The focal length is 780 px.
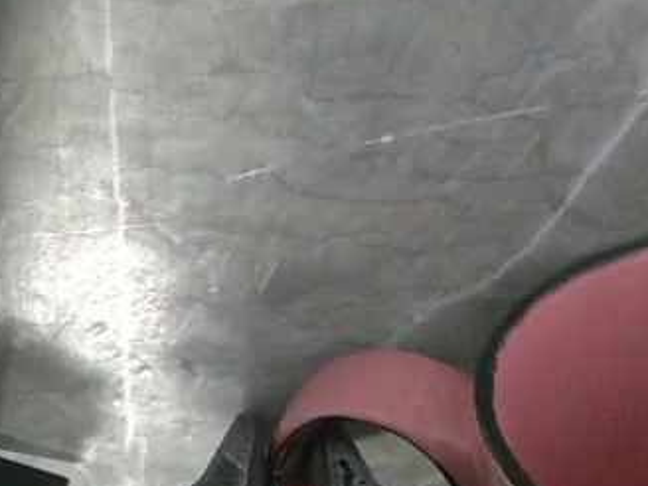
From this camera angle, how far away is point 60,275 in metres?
0.13

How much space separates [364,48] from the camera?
121mm

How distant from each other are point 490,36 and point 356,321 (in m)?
0.05

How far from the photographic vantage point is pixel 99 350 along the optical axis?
0.459ft

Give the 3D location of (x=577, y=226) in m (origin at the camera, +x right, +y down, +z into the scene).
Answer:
(0.043, -0.003, 0.135)

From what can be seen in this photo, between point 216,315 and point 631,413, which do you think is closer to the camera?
point 631,413

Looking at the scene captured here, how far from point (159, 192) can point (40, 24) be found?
0.03 meters

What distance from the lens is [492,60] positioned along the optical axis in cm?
12.3

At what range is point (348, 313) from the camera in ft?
0.46

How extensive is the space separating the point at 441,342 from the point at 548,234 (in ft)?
0.09

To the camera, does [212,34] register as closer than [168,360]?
Yes

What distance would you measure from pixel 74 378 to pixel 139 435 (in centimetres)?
1.7

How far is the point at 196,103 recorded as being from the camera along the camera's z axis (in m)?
0.12

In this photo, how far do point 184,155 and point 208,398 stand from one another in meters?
0.05

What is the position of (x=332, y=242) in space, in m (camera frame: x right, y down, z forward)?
(0.001, 0.000, 0.134)

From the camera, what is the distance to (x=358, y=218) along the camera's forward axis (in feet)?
0.43

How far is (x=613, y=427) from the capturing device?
0.12m

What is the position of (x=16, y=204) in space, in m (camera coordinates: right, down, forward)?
(-0.051, -0.006, 0.128)

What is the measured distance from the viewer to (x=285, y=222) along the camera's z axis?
13.2cm

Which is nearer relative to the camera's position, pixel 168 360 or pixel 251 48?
pixel 251 48
